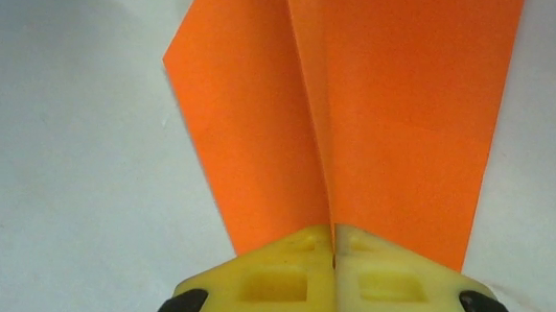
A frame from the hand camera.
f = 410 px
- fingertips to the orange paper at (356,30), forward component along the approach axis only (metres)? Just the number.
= 0.047
